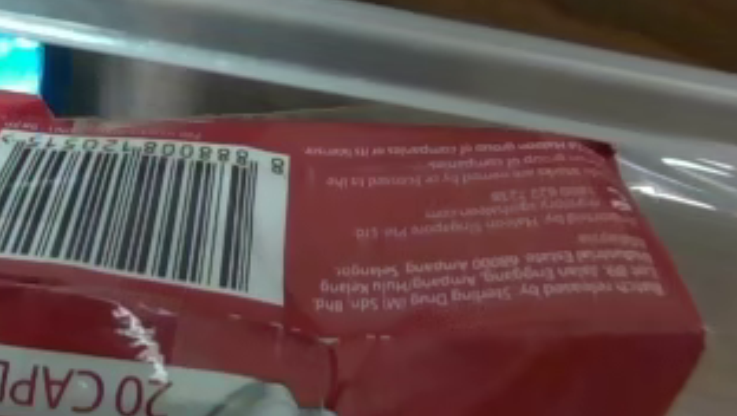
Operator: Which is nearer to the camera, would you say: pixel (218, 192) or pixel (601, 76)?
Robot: Pixel (218, 192)
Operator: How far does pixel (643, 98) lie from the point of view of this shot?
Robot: About 6.2 in
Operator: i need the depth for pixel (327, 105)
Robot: About 5.7 in
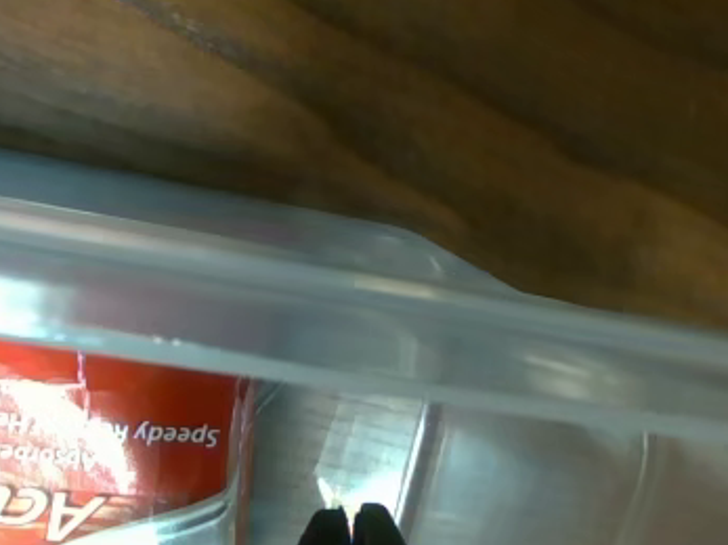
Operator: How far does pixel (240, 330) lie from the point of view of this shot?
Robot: About 5.3 in
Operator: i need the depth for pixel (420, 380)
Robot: About 5.7 in
